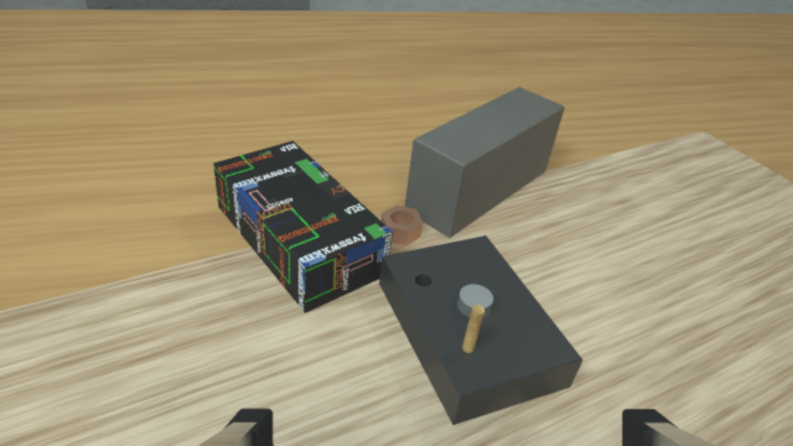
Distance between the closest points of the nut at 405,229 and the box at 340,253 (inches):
0.6 inches
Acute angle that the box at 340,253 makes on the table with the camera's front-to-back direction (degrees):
42 deg
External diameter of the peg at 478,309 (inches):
0.2 inches
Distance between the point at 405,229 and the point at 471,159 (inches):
1.9 inches
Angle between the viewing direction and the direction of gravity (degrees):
52 deg
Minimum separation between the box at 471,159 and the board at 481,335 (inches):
0.8 inches
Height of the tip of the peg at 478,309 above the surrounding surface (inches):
0.9 inches
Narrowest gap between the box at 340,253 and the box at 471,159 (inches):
1.5 inches
